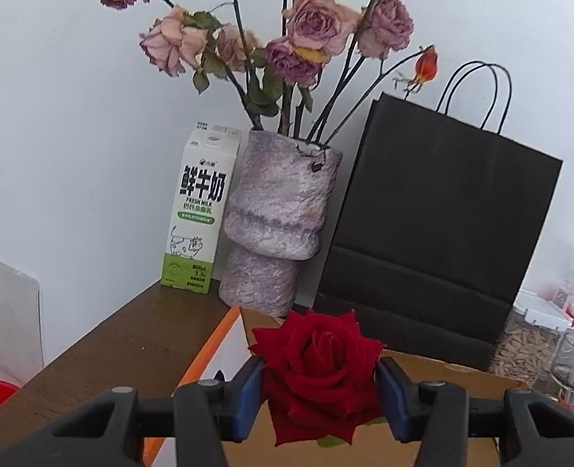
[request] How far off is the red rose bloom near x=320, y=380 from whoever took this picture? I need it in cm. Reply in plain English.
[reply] The red rose bloom near x=320, y=380 lies at roughly 12.2 cm from the camera.
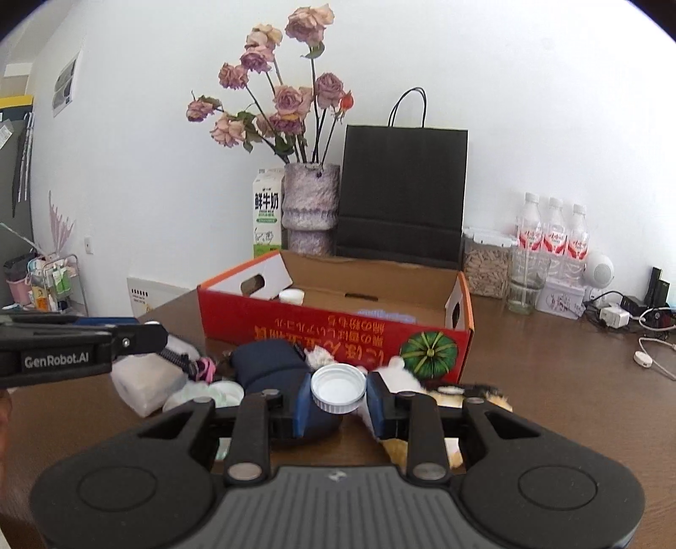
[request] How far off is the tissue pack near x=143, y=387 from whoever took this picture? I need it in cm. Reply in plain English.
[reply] The tissue pack near x=143, y=387 lies at roughly 23.2 cm from the camera.
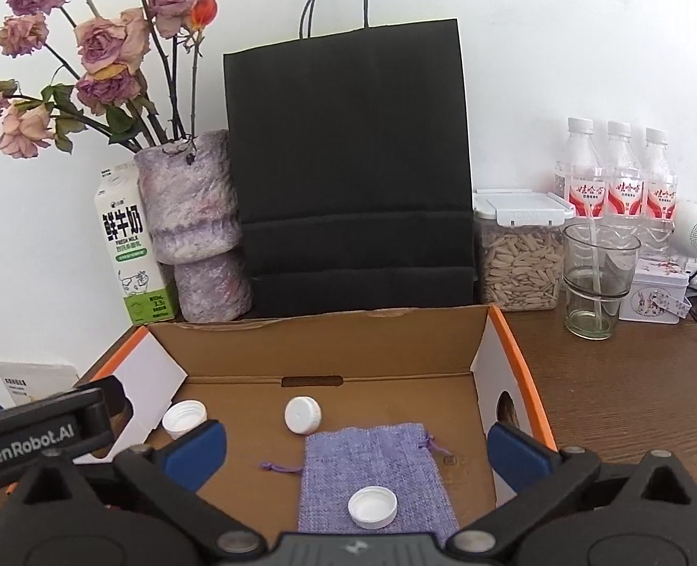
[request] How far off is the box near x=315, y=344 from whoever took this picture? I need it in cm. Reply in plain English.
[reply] The box near x=315, y=344 lies at roughly 34.0 cm from the camera.
